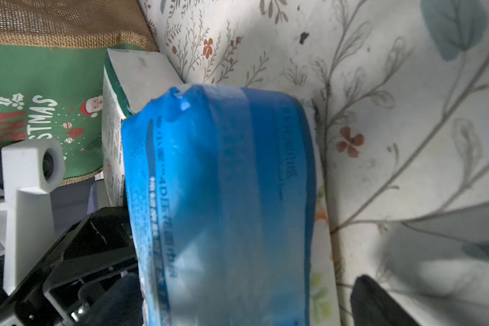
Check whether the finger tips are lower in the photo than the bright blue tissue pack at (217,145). Yes.
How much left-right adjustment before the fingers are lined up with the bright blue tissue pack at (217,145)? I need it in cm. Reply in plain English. 1.0 centimetres left to line up with the bright blue tissue pack.
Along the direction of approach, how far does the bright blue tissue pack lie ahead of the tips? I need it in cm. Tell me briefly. Around 0.7 centimetres forward.
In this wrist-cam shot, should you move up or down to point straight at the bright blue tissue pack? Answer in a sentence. It has to go up to point at the bright blue tissue pack.
